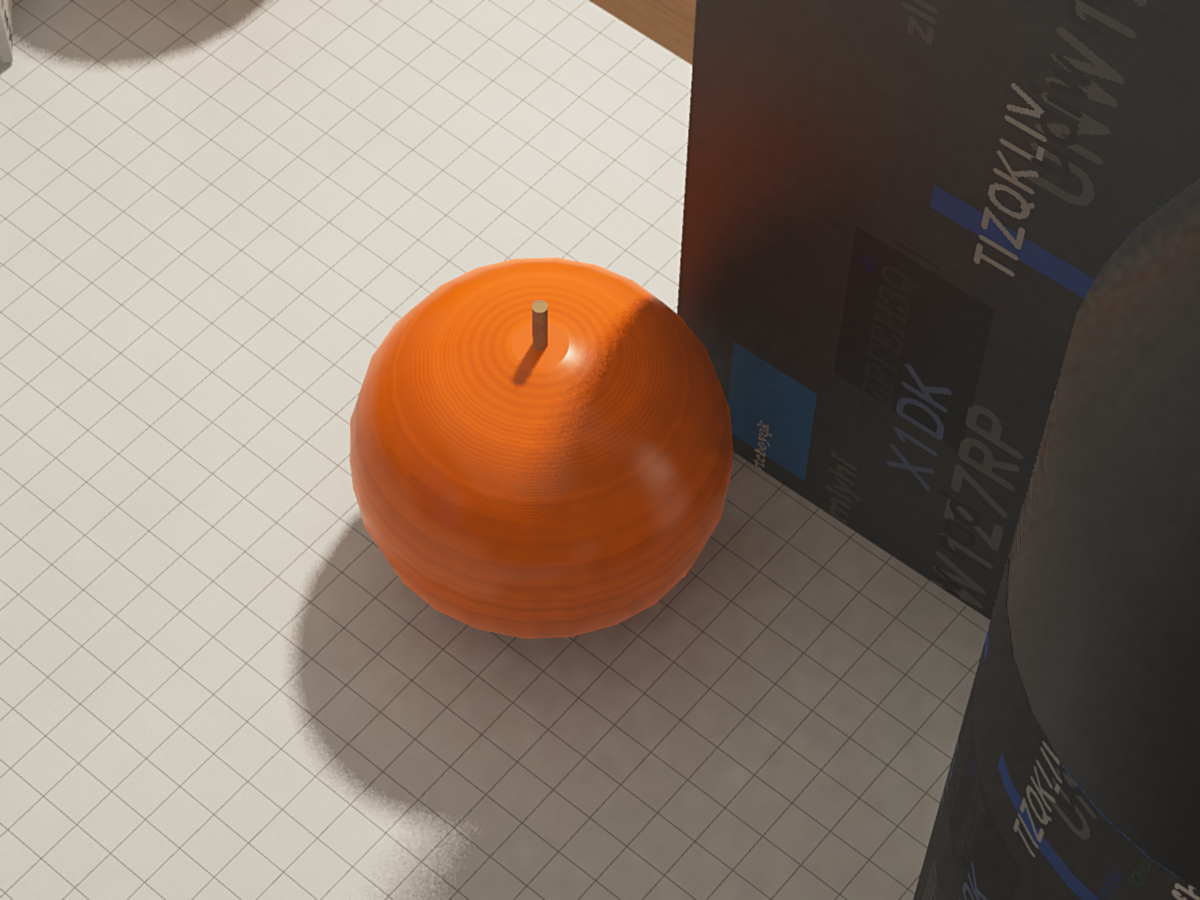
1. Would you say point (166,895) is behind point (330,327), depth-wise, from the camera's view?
No
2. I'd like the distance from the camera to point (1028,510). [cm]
Around 27.0 cm
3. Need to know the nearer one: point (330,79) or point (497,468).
Point (497,468)
